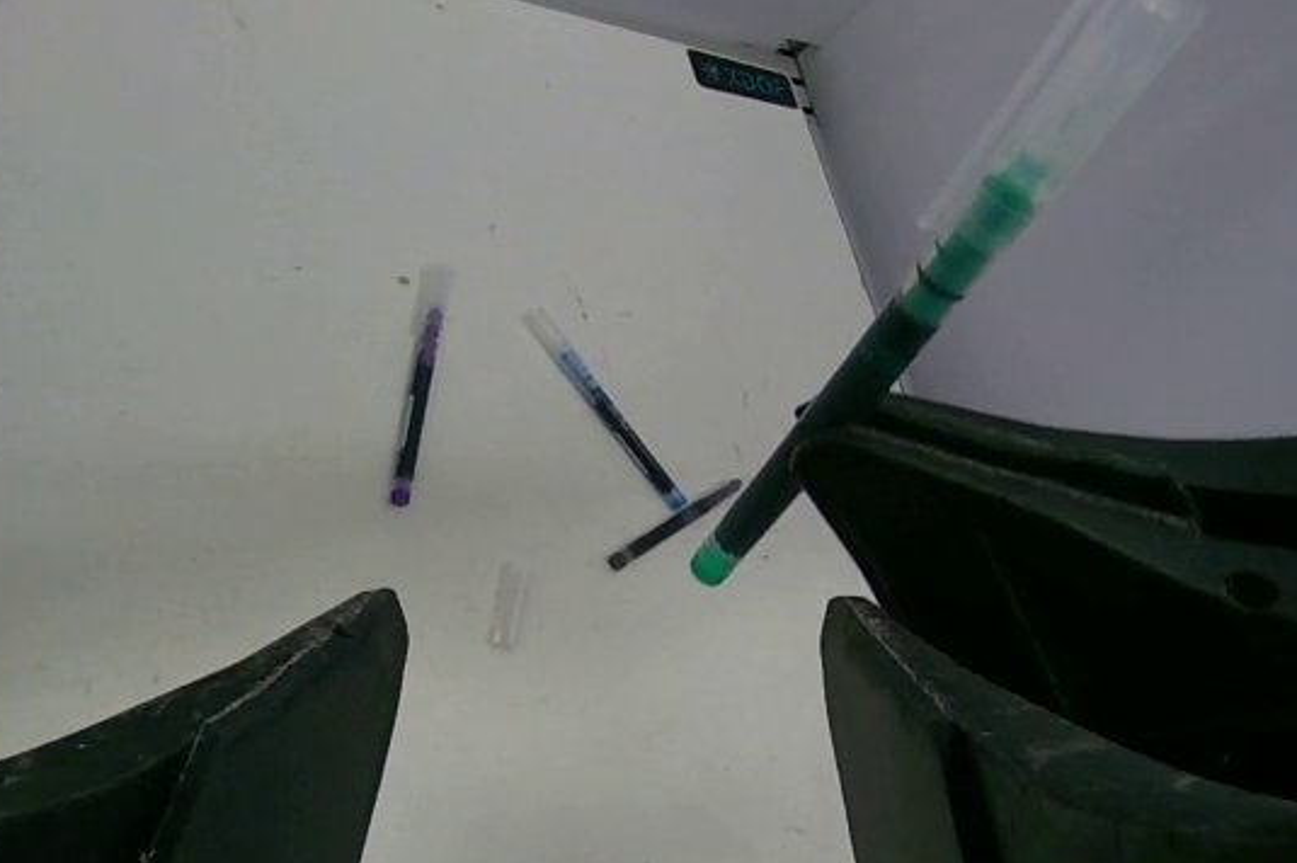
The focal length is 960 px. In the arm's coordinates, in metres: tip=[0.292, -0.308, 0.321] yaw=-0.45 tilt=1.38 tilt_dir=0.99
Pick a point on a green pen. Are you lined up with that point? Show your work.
Green pen: pixel (1128, 25)
Going straight down, the gripper lands at: (185, 825)
Error right in the picture ~ 0.020 m
Error up in the picture ~ 0.059 m
Picture right, in the arm's axes = (cos(yaw), sin(yaw)) = (cos(-0.45), sin(-0.45)) = (0.900, -0.435)
Picture up, in the arm's axes = (-sin(yaw), cos(yaw)) = (0.435, 0.900)
Move = error right * picture right + error up * picture up = 0.020 * (0.900, -0.435) + 0.059 * (0.435, 0.900) = (0.044, 0.044) m
Target = tip + move = (0.292, -0.308) + (0.044, 0.044) = (0.336, -0.264) m
Length of the move = sqrt(0.044**2 + 0.044**2) = 0.062 m
Lined up (within 0.02 m)? 0.062 >= 0.02, so no
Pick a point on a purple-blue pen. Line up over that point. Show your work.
Purple-blue pen: pixel (432, 282)
Going straight down, the gripper lands at: (185, 825)
Error right in the picture ~ 0.065 m
Error up in the picture ~ 0.289 m
Picture right, in the arm's axes = (cos(yaw), sin(yaw)) = (cos(-0.45), sin(-0.45)) = (0.900, -0.435)
Picture up, in the arm's axes = (-sin(yaw), cos(yaw)) = (0.435, 0.900)
Move = error right * picture right + error up * picture up = 0.065 * (0.900, -0.435) + 0.289 * (0.435, 0.900) = (0.184, 0.232) m
Target = tip + move = (0.292, -0.308) + (0.184, 0.232) = (0.476, -0.076) m
Length of the move = sqrt(0.184**2 + 0.232**2) = 0.296 m
Lined up before moving (within 0.02 m)? 0.296 >= 0.02, so no
